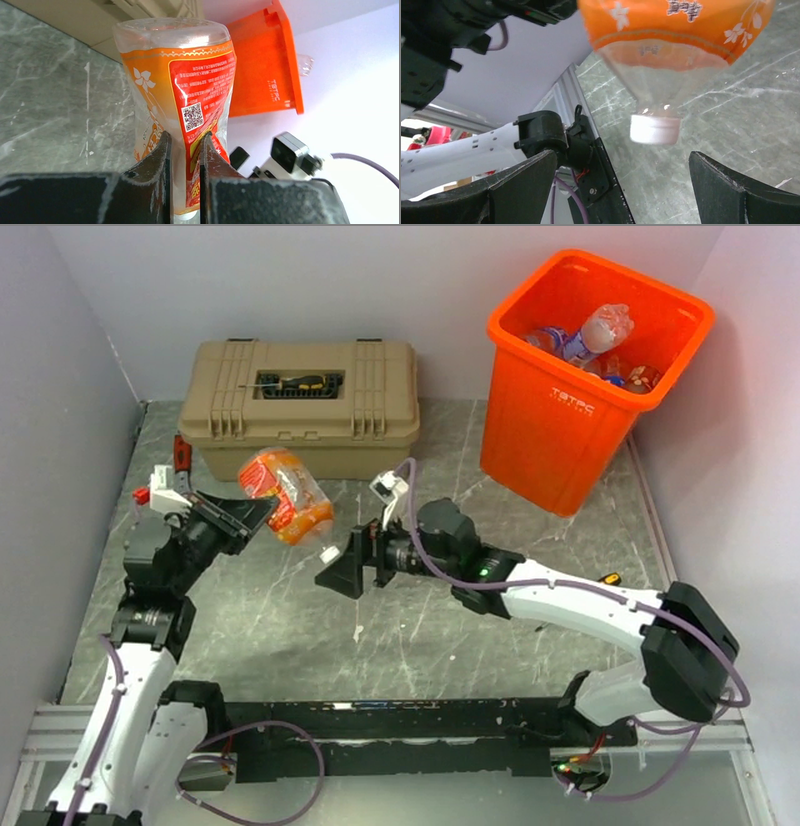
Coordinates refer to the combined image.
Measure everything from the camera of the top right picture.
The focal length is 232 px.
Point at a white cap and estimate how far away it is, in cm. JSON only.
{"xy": [655, 129], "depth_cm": 13.2}
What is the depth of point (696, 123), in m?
0.358
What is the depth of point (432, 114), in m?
0.571
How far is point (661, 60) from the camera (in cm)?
11.8
